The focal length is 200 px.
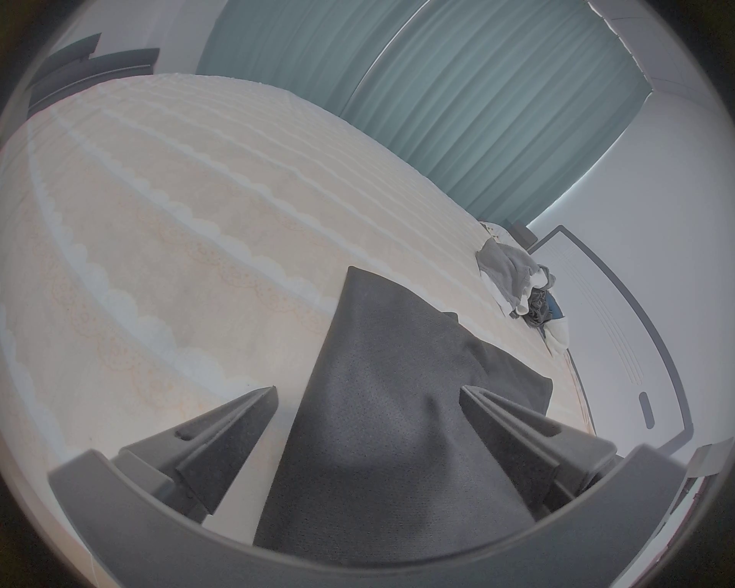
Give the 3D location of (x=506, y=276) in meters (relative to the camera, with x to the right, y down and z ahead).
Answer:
(0.316, -0.041, 0.392)

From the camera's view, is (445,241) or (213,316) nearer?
(213,316)

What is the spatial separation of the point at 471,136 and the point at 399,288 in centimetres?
158.5

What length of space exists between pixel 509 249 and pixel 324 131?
60.2cm

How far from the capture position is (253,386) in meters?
0.084

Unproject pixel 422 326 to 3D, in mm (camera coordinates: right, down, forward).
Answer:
(45, 26, 156)

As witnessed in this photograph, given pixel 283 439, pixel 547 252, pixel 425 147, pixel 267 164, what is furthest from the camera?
pixel 425 147

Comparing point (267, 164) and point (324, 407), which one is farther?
point (267, 164)

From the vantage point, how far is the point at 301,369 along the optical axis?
0.103 m

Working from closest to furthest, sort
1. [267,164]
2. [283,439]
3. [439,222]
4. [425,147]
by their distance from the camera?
1. [283,439]
2. [267,164]
3. [439,222]
4. [425,147]

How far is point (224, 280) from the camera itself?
4.13 inches

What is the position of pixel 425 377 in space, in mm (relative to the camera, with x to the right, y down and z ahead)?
(41, 59, 131)

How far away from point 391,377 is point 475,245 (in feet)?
2.027

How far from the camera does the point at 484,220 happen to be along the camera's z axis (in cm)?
147.1

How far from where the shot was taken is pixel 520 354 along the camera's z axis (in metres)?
0.309

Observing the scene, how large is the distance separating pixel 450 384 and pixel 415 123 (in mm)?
1606

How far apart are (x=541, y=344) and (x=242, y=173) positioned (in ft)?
2.513

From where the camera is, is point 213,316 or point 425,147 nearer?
point 213,316

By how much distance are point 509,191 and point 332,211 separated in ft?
5.648

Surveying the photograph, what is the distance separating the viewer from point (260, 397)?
2.89 inches

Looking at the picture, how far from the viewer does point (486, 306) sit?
32.5 centimetres

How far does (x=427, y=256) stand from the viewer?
0.948ft

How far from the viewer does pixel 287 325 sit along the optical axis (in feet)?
0.373
